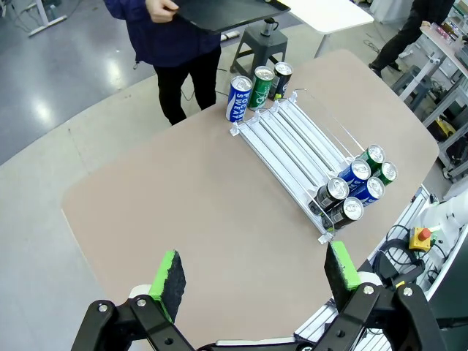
Question: Is the can at (241,84) more than 10 cm wide, edge to edge? Return a boolean.
Answer: False

